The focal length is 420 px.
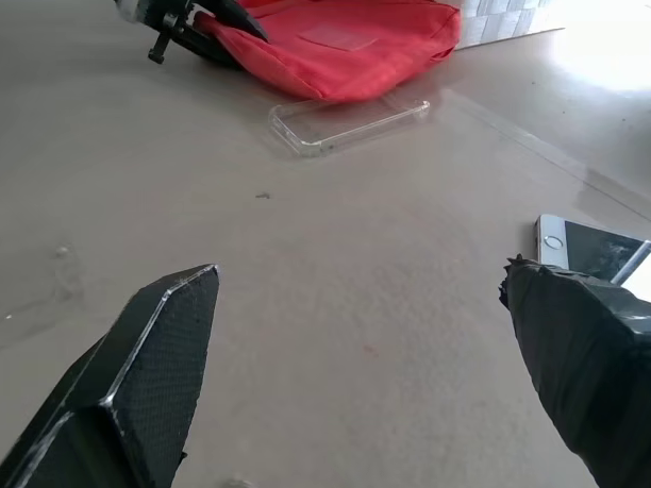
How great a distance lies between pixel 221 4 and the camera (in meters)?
0.362

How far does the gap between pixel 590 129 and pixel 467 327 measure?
0.854 feet

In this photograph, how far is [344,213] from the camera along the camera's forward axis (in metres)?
0.260

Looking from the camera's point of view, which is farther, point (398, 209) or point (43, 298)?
point (398, 209)

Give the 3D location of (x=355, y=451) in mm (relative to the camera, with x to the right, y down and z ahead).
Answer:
(11, 79, 159)

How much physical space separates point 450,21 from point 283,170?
238mm

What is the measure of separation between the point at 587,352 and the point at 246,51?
349mm

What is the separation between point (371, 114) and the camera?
347 mm

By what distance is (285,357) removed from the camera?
186mm

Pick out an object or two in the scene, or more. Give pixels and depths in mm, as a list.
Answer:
- phone (594, 248): 241 mm
- case (349, 124): 333 mm

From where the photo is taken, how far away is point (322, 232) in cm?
24.5

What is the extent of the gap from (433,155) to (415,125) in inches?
1.60

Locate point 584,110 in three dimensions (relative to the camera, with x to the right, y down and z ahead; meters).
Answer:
(0.237, -0.123, 0.382)

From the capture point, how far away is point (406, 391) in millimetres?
177

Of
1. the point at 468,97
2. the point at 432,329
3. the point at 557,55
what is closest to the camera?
the point at 432,329

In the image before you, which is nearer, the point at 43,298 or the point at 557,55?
the point at 43,298

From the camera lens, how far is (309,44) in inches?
15.13

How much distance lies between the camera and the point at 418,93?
37.9cm
